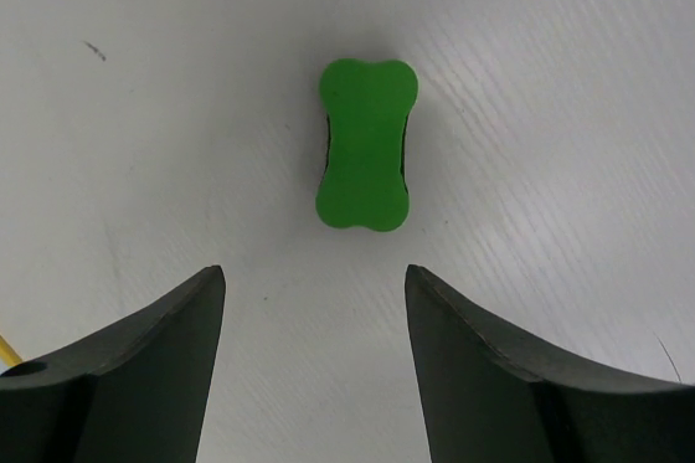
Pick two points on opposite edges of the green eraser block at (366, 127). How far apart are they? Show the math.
Physical size ~ 6.9 cm
Edge pixels: (364, 226), (369, 62)
Size in pixels = sqrt((369 - 364)**2 + (226 - 62)**2) = 164 px
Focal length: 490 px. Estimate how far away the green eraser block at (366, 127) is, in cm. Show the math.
Distance = focal length * physical size / size in pixels = 490 * 6.9 / 164 = 20.6 cm
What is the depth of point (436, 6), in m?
0.199
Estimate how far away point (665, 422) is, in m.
0.043
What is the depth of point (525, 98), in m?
0.204
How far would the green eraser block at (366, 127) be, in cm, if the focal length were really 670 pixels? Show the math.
Distance = focal length * physical size / size in pixels = 670 * 6.9 / 164 = 28.2 cm
